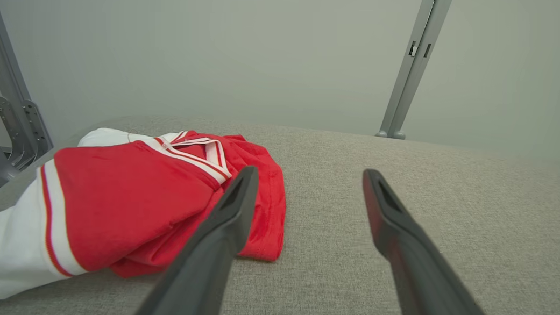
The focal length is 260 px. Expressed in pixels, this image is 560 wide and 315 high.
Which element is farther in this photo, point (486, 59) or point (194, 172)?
point (486, 59)

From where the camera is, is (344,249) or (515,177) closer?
(344,249)

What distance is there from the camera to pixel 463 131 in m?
0.726

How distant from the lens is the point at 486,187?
0.332 meters

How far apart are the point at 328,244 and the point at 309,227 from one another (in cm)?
2.5

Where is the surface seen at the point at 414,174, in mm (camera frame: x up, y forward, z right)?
(-23, 339, 182)

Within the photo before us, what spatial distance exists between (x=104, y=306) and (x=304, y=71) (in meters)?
0.574

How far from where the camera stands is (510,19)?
0.558 meters

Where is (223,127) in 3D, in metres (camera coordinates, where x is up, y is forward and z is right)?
(0.046, 0.409, -0.085)

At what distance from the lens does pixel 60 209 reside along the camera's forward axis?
6.55 inches

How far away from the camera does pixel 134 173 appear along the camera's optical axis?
0.645ft

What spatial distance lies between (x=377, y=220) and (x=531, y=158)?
1.825 feet

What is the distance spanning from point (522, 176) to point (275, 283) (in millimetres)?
428

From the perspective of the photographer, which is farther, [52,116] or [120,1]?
[52,116]

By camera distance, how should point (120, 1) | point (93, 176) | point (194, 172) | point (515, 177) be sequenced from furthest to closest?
point (120, 1)
point (515, 177)
point (194, 172)
point (93, 176)

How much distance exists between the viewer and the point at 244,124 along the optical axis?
16.63 inches

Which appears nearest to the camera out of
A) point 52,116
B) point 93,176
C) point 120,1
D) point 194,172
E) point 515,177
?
point 93,176

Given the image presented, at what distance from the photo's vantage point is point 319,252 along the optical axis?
22.6 cm

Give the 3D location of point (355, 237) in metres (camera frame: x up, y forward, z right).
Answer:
(-0.076, 0.241, 0.072)

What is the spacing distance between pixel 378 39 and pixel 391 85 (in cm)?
12.2

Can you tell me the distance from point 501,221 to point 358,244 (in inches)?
7.43

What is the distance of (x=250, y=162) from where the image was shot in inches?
12.05

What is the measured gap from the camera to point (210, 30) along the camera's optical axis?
580mm
